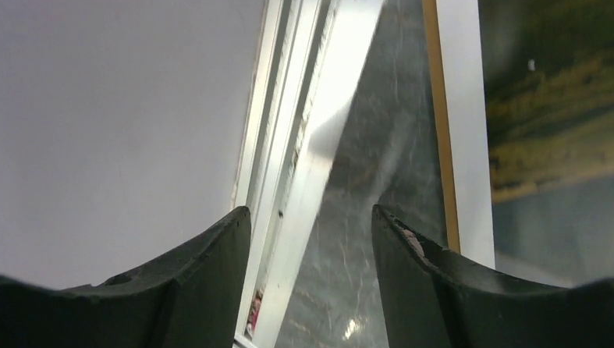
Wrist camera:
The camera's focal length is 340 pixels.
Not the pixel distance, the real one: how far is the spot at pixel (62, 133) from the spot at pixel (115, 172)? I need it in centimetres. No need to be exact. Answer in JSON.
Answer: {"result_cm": 3}
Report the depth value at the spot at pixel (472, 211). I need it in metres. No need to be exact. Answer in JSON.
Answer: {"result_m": 0.13}
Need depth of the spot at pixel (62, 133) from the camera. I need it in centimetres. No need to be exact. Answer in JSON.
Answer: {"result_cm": 13}
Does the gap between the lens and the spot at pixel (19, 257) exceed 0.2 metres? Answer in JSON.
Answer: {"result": false}
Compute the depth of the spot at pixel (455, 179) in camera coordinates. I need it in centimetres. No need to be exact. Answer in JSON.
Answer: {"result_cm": 13}
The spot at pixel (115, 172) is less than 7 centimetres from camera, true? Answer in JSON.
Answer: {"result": false}
